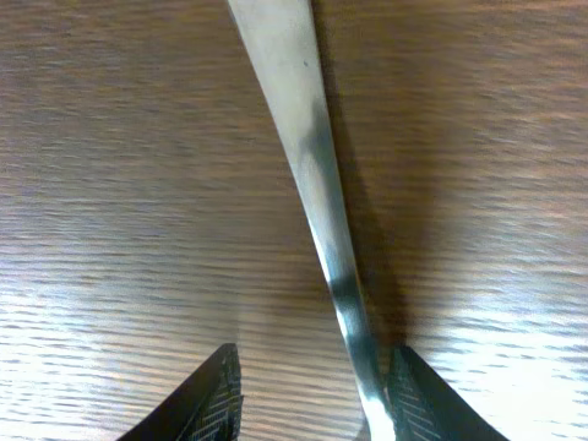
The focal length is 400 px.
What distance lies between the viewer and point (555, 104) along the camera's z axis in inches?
2.96

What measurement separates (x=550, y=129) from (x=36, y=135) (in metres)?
0.118

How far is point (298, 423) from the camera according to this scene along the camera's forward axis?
0.346ft

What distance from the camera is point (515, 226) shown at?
0.270ft

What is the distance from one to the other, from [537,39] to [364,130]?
37mm

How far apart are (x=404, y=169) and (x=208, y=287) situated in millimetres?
56

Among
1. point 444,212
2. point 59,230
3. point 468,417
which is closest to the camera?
point 468,417

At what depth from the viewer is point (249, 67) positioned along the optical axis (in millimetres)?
86

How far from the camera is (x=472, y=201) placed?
8.3 cm

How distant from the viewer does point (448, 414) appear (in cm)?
6.1

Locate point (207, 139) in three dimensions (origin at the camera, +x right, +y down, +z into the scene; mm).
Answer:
(-20, -19, 92)

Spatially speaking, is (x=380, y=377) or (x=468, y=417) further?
(x=380, y=377)

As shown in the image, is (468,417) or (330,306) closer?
(468,417)

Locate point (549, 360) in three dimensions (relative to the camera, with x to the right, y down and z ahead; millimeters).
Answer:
(58, 32, 87)

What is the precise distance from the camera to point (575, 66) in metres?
0.073

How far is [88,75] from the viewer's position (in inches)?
3.72

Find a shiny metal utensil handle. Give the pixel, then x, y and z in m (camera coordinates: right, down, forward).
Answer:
(310, 159), at (0.004, -0.013, 0.084)

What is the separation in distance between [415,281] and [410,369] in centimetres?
2.1
